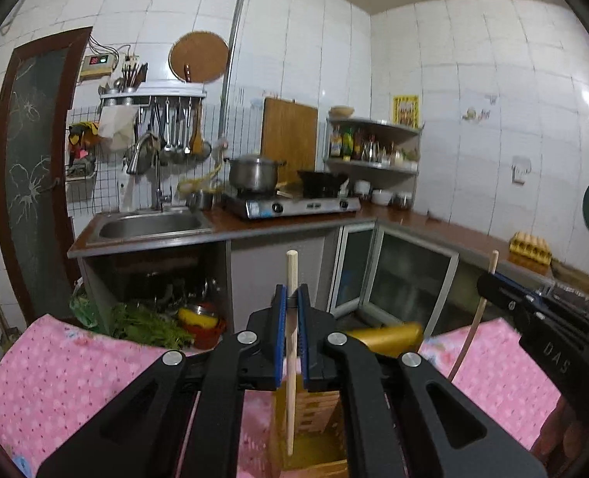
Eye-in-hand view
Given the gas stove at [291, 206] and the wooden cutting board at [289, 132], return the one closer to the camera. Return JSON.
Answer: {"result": "gas stove"}
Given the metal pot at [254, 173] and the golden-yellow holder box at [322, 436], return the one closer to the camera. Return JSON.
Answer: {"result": "golden-yellow holder box"}
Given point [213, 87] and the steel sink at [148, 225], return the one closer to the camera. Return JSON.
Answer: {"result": "steel sink at [148, 225]"}
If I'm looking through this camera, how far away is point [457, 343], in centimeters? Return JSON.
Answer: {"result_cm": 35.2}
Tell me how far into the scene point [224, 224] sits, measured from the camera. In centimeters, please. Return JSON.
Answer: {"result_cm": 96.2}
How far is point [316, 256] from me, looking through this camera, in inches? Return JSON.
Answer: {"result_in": 50.1}
